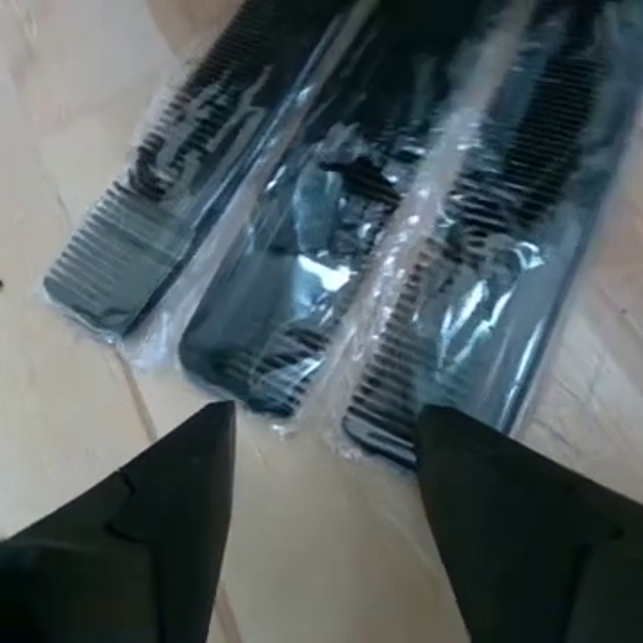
Q: How far must the arm move sideways so the gripper is aligned with the comb @ x=141, y=233? Round it. Write numbers in words.
A: Left four centimetres
Q: Given the gripper's current pointing direction, how far ahead of the fingertips is the comb @ x=141, y=233? Round it. Write numbers in words.
A: Four centimetres
Q: Teleop question: on the wrist feed, do I drive up or down to aim at the comb @ x=141, y=233?
A: Up
